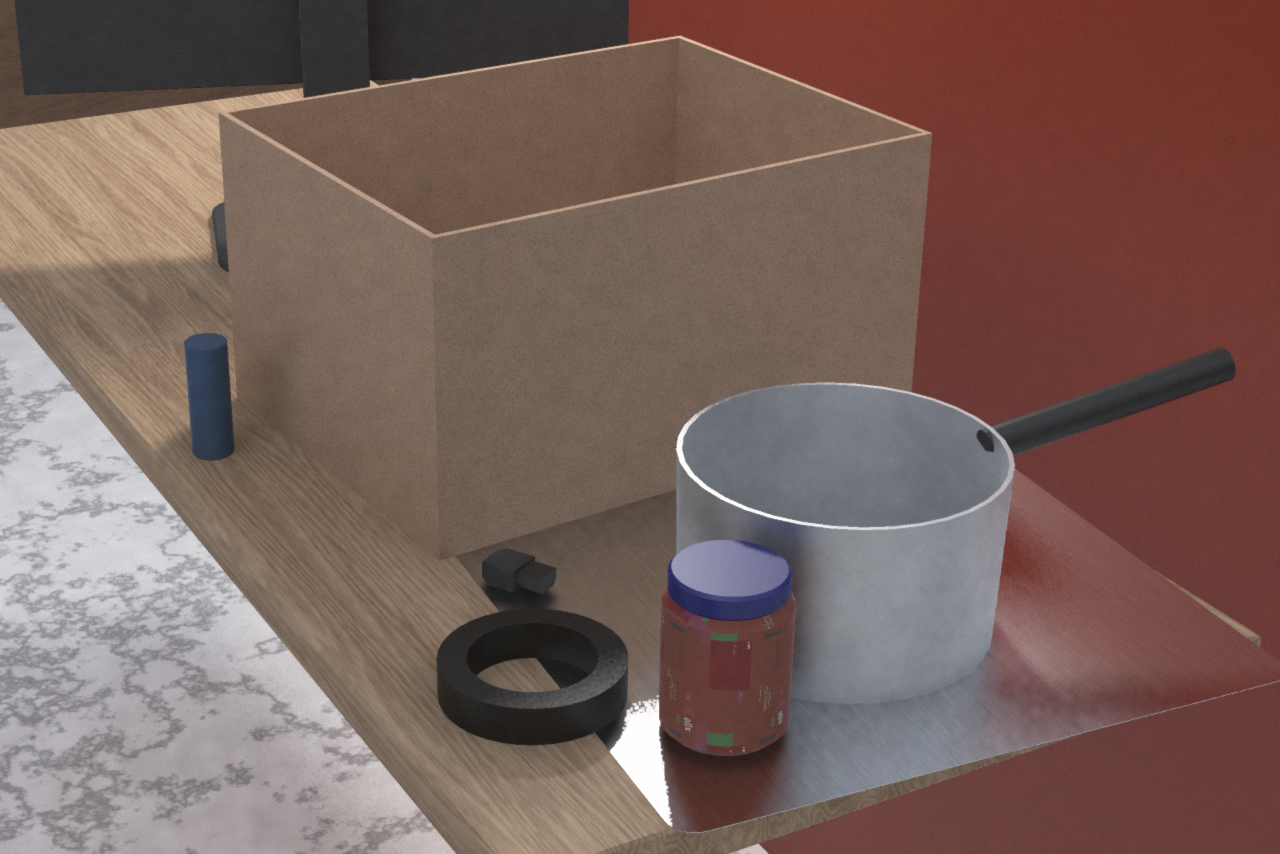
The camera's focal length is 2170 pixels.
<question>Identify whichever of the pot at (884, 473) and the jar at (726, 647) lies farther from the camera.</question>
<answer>the pot</answer>
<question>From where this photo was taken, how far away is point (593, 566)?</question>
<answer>roughly 139 centimetres</answer>
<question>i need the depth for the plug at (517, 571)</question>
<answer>roughly 135 centimetres</answer>
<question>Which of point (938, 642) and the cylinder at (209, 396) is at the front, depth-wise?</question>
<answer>point (938, 642)</answer>
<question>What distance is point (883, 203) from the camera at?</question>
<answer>roughly 151 centimetres</answer>
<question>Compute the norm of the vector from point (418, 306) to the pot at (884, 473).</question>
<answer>roughly 32 centimetres</answer>
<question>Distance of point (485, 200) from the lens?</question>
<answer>roughly 168 centimetres</answer>
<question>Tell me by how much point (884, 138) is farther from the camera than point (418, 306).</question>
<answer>roughly 21 centimetres</answer>
